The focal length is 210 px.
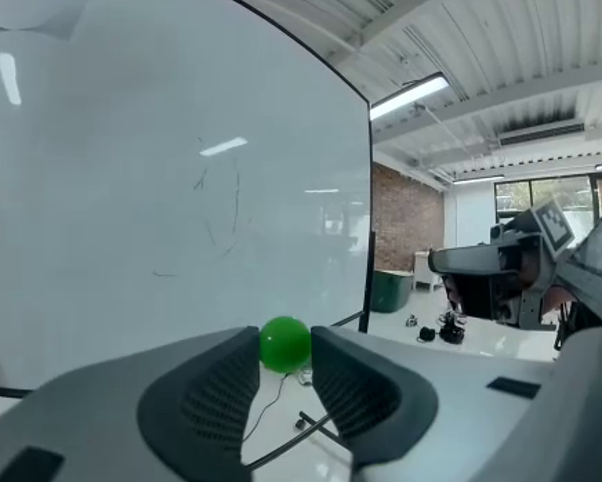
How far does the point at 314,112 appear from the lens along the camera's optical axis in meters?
0.558

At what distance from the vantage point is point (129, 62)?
217 mm

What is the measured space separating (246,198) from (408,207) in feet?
17.369

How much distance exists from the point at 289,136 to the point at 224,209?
0.265m

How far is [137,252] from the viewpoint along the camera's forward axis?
28.2 centimetres

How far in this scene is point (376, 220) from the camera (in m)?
4.009

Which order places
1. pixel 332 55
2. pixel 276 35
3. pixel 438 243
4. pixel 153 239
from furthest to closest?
pixel 438 243
pixel 332 55
pixel 276 35
pixel 153 239

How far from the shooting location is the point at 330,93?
61.2 centimetres

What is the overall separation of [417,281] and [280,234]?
19.110ft

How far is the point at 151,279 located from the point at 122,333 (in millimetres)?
107

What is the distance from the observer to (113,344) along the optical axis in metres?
0.256

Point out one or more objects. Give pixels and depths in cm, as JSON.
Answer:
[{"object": "green magnet", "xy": [283, 344], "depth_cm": 11.5}]

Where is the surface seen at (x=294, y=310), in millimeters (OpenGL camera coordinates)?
(-16, -189, -559)

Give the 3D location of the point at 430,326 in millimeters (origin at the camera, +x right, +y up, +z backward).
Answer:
(2075, -1410, -3010)

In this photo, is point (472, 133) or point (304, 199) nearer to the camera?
point (304, 199)

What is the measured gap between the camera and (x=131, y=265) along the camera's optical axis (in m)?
0.277

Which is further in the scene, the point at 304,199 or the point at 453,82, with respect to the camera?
the point at 453,82

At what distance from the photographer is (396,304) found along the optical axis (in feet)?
11.422
